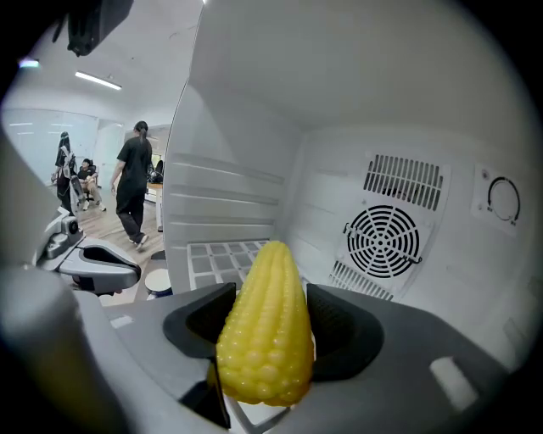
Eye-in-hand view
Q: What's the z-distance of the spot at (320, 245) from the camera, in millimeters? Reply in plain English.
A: The estimated depth of the spot at (320, 245) from the camera is 192 mm.
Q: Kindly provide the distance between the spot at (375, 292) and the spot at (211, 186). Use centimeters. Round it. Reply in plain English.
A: The spot at (375, 292) and the spot at (211, 186) are 26 cm apart.
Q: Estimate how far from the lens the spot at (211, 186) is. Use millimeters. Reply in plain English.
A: In camera coordinates, the spot at (211, 186) has a depth of 168 mm.
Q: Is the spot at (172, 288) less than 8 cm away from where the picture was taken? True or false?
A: False.
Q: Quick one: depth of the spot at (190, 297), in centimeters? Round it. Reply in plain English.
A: The camera is separated from the spot at (190, 297) by 7 cm.
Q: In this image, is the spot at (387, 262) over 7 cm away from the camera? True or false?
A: True.
